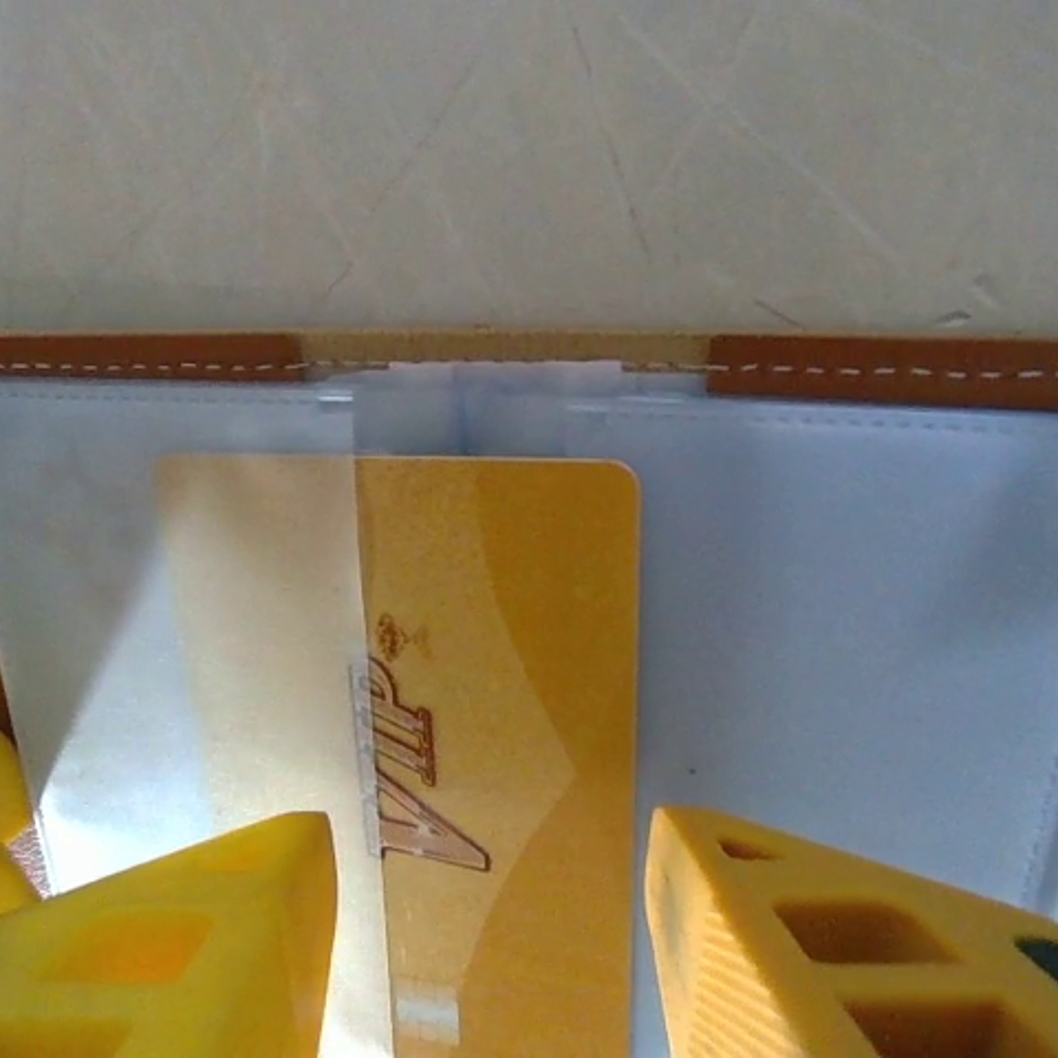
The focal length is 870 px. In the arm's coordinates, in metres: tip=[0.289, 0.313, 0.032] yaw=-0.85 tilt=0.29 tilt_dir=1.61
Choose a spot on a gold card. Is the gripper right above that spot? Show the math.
Gold card: pixel (499, 640)
Going straight down, the gripper lands at: (506, 807)
Offset right in the picture ≈ -0.001 m
Offset up in the picture ≈ 0.022 m
Picture right, in the arm's axes = (cos(yaw), sin(yaw)) = (cos(-0.85), sin(-0.85)) = (0.660, -0.751)
Picture up, in the arm's axes = (-sin(yaw), cos(yaw)) = (0.751, 0.660)
Move = offset right * picture right + offset up * picture up = -0.001 * (0.660, -0.751) + 0.022 * (0.751, 0.660) = (0.016, 0.015) m
New position = tip + move = (0.289, 0.313) + (0.016, 0.015) = (0.305, 0.328) m
Distance to move = sqrt(0.016^2 + 0.015^2) = 0.022 m
Lined up (within 0.02 m)? 0.022 >= 0.02, so no
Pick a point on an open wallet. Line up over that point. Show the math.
Open wallet: pixel (882, 366)
Going straight down, the gripper lands at: (506, 807)
Offset right in the picture ≈ 0.037 m
Offset up in the picture ≈ 0.051 m
Picture right, in the arm's axes = (cos(yaw), sin(yaw)) = (cos(-0.85), sin(-0.85)) = (0.660, -0.751)
Picture up, in the arm's axes = (-sin(yaw), cos(yaw)) = (0.751, 0.660)
Move = offset right * picture right + offset up * picture up = 0.037 * (0.660, -0.751) + 0.051 * (0.751, 0.660) = (0.063, 0.006) m
New position = tip + move = (0.289, 0.313) + (0.063, 0.006) = (0.352, 0.319) m
Distance to move = sqrt(0.063^2 + 0.006^2) = 0.063 m
Lined up before moving (within 0.02 m)? 0.063 >= 0.02, so no
